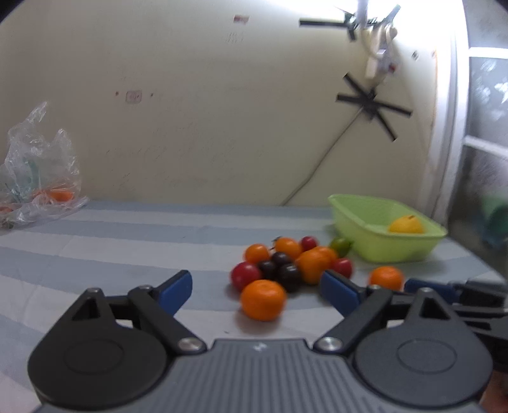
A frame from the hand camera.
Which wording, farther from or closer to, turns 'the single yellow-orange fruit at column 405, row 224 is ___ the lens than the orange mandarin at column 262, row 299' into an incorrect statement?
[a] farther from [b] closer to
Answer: [b] closer to
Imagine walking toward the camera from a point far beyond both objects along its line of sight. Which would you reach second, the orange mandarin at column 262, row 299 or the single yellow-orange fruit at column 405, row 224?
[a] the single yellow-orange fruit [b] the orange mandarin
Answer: [b] the orange mandarin
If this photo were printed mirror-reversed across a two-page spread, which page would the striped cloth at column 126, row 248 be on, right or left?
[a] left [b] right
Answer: [b] right
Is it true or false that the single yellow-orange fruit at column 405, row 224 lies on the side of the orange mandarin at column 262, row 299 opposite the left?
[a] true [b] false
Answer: [a] true
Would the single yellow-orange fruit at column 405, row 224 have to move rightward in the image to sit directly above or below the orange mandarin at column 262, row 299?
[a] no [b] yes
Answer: [a] no
